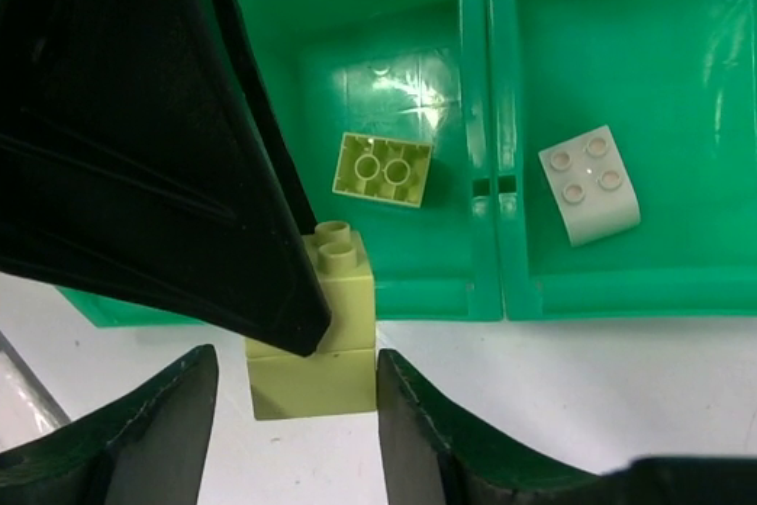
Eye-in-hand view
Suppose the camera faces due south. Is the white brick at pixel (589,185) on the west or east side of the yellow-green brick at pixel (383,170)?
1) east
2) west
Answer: 2) west
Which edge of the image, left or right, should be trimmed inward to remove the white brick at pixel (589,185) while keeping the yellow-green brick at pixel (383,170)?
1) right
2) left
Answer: 1) right
